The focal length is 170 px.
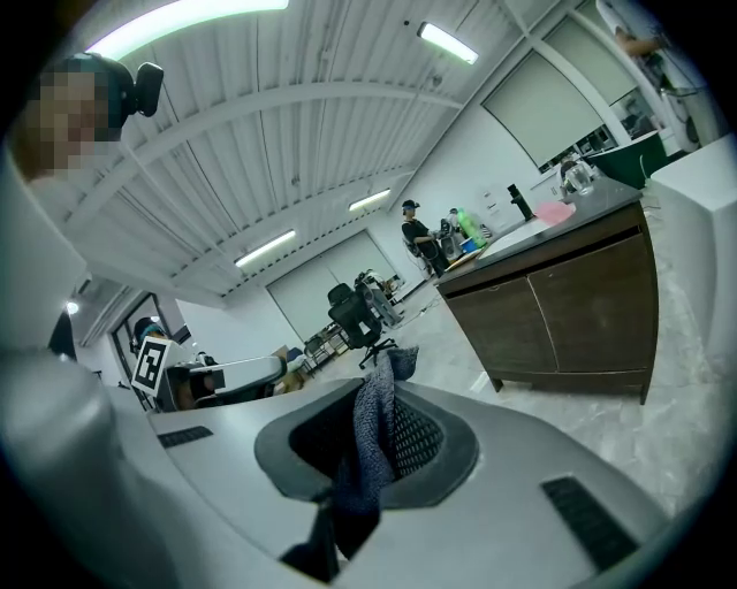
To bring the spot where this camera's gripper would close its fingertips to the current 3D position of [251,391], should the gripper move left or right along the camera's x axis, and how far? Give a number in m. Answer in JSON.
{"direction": "left", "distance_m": 0.122}

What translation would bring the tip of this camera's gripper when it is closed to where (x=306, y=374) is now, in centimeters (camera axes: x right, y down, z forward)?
(-147.9, 186.0, 373.9)

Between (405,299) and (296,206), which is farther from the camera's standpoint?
(405,299)

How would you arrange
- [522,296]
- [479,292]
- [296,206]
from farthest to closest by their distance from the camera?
[296,206] > [479,292] > [522,296]

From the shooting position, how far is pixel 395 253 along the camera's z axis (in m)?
5.076

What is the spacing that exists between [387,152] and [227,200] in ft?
9.549

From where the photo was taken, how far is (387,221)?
5.223 meters

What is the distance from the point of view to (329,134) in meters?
1.807

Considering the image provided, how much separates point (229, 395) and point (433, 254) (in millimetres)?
2715

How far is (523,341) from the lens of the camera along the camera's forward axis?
0.552 m

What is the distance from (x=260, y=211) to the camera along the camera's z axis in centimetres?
234.1

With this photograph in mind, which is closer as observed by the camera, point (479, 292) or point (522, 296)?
point (522, 296)

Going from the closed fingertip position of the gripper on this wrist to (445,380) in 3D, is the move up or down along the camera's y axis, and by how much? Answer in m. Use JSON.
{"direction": "down", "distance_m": 0.616}

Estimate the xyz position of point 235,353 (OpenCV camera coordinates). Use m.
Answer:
(-3.283, 1.454, 3.567)

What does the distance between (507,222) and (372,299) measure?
126.78 inches

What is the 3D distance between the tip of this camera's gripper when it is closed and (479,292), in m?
0.687

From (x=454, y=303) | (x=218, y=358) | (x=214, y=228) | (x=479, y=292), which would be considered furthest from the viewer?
(x=218, y=358)

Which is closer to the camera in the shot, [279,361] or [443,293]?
[279,361]

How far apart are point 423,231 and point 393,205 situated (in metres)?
3.401

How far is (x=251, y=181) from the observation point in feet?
5.705

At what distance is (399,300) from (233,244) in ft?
12.666

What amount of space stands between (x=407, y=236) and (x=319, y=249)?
2812 millimetres

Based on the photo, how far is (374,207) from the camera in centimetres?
484.1

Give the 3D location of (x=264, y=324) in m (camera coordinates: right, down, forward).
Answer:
(-2.646, 0.765, 4.002)

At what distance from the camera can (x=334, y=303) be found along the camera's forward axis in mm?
2110

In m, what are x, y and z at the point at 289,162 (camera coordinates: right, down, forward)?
(-1.055, -1.762, 1.881)

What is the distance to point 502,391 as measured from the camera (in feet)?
2.599
